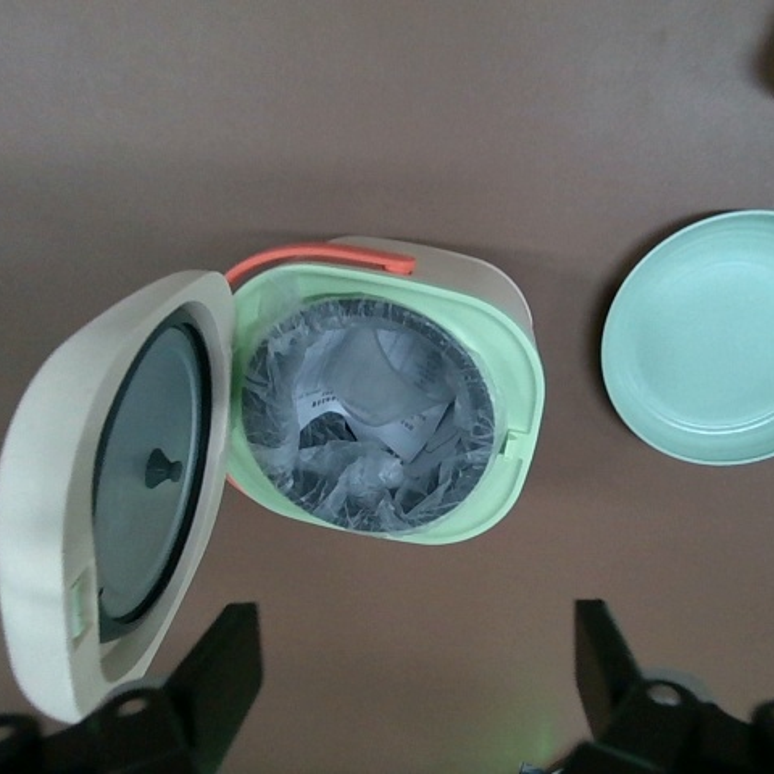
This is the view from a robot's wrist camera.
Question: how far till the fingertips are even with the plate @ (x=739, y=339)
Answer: 33.3 cm.

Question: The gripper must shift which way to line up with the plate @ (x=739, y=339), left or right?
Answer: Right.

